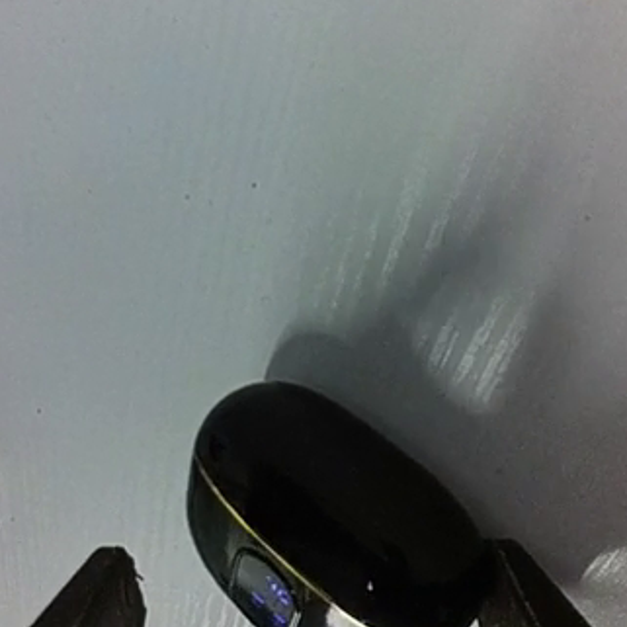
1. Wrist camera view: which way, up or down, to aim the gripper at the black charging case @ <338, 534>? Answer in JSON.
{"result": "up"}
